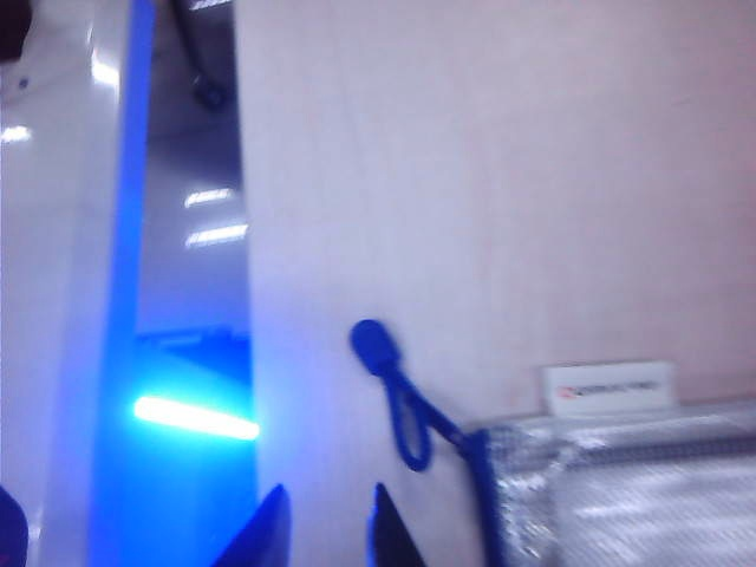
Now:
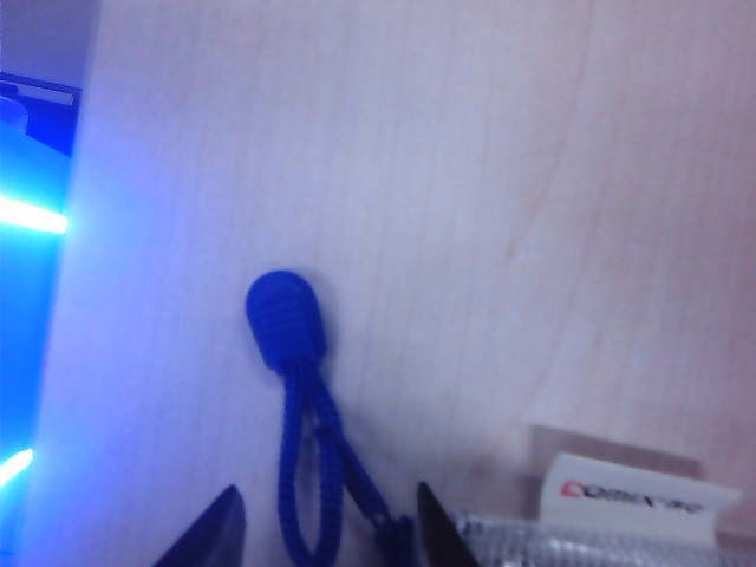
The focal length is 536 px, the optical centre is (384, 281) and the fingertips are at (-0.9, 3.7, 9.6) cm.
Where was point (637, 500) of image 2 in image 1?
[611, 389]
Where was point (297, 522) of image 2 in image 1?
[407, 448]
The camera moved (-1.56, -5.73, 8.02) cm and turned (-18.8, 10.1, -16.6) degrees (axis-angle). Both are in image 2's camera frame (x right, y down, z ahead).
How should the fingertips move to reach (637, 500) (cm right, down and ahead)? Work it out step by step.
Same point in image 1: (611, 389)
Lens distortion: small
Without the rotation = (611, 389) rotated by (18.8, -10.1, 16.6) degrees = (490, 255)
Parallax in y = 255 - 500 = -245 px
Pixels from centre = 255 - 281 = -26 px
Depth = (focal length × move down - pixels from centre × move ahead) / parallax = (536 × (-5.73) - (-26) × 8.02) / (-245) = (-3071.28 - (-208.52)) / (-245) = -2862.76 / (-245) = 11.7 cm
Right of the camera = (x - centre x) × depth / focal length = (637 - 384) × 11.7 / 536 = 5.5 cm
Down from the camera = (y - centre y) × depth / focal length = (500 - 281) × 11.7 / 536 = 4.8 cm
Offset = (right, down, depth) - fingertips = (5.5, 4.8, 11.7) - (-0.9, 3.7, 9.6) = (6.4, 1.1, 2.1) cm
Between the fingers? no
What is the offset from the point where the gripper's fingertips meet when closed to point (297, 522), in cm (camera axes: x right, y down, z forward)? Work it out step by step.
Same point in image 1: (407, 448)
Lens distortion: small
Without the rotation = (407, 448) rotated by (18.8, -10.1, 16.6) degrees = (291, 256)
Parallax in y = 256 - 522 = -266 px
Pixels from centre = 256 - 281 = -25 px
Depth = (focal length × move down - pixels from centre × move ahead) / parallax = (536 × (-5.73) - (-25) × 8.02) / (-266) = (-3071.28 - (-200.5)) / (-266) = -2870.78 / (-266) = 10.8 cm
Right of the camera = (x - centre x) × depth / focal length = (297 - 384) × 10.8 / 536 = -1.8 cm
Down from the camera = (y - centre y) × depth / focal length = (522 - 281) × 10.8 / 536 = 4.9 cm
Offset = (right, down, depth) - fingertips = (-1.8, 4.9, 10.8) - (-0.9, 3.7, 9.6) = (-0.9, 1.2, 1.2) cm
Between the fingers? maybe
